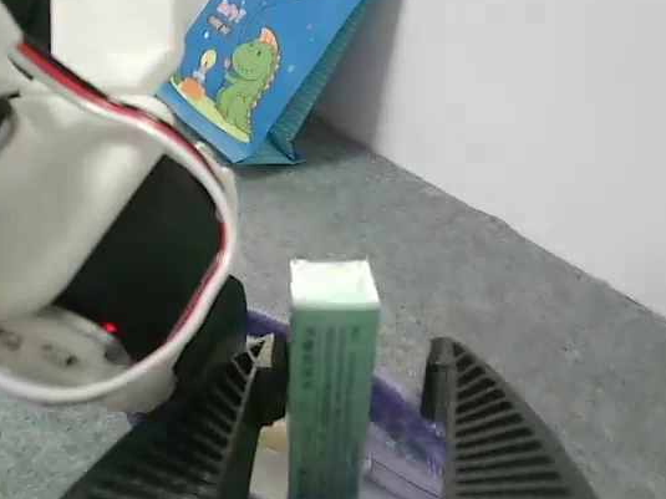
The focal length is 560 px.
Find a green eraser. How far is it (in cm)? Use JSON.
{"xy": [334, 392], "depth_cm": 11.5}
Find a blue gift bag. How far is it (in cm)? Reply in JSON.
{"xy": [275, 42], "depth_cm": 58.0}
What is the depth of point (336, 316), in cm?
10.9
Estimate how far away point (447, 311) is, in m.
0.412
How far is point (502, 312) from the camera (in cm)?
41.6
